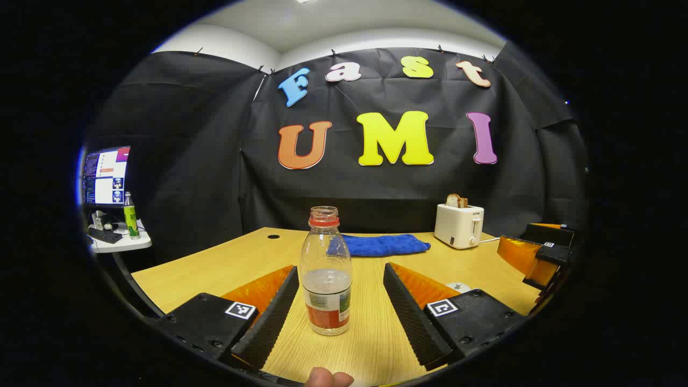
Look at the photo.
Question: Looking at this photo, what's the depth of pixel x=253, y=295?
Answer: 8.9 cm.

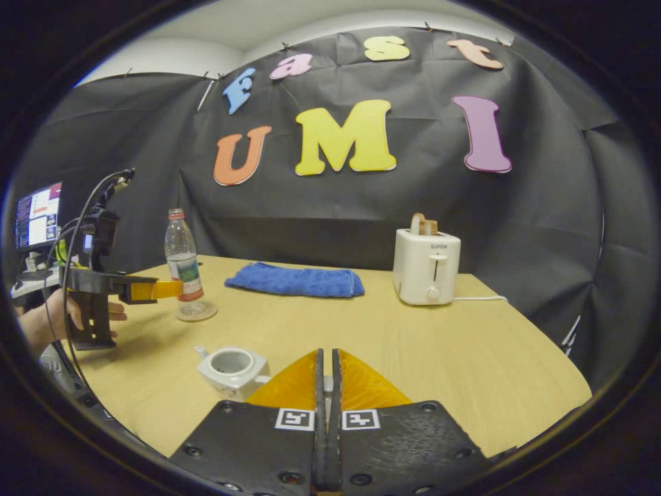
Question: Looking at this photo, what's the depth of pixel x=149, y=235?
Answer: 84.4 cm.

